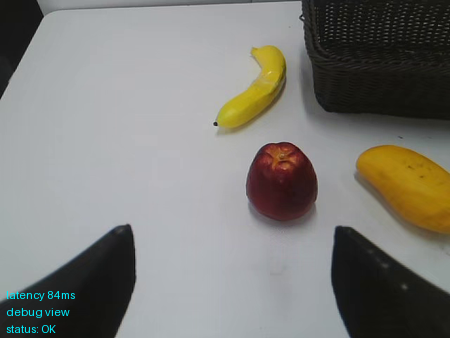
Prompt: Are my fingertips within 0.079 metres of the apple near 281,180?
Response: Nope.

